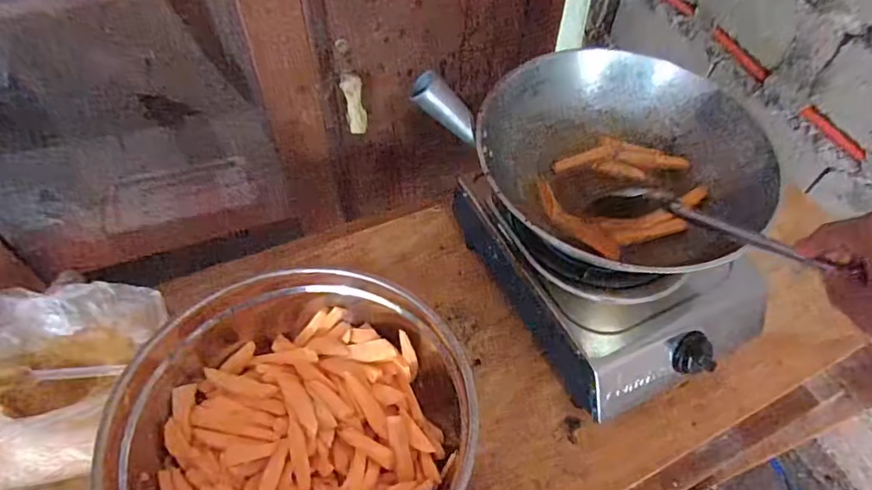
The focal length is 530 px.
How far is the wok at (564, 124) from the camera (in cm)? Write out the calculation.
Opposite edges: (412, 101), (760, 124)
Physical size: about 41.5 cm
Size in the image = sqrt((760 - 412)^2 + (124 - 101)^2) = 349 px
Depth = focal length * physical size / size in the image = 530 * 41.5 / 349 = 63.0 cm
